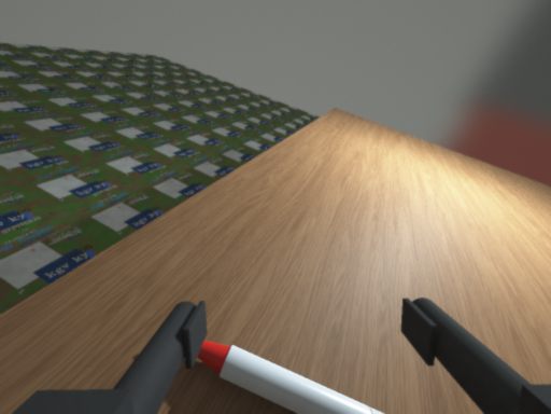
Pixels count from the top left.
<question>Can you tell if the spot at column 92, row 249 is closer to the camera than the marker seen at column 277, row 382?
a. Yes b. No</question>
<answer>b</answer>
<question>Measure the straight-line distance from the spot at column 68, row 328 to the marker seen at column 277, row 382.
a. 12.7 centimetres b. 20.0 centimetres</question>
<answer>a</answer>
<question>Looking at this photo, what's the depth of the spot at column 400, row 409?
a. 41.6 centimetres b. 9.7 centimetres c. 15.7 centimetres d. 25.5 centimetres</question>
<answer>c</answer>
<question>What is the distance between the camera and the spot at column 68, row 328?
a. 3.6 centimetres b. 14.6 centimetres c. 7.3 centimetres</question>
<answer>b</answer>
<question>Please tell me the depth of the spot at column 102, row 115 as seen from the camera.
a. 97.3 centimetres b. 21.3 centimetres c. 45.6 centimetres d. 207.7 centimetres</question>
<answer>d</answer>
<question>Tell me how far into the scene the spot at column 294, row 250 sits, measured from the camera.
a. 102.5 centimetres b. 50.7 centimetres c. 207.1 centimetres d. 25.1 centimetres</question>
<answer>d</answer>
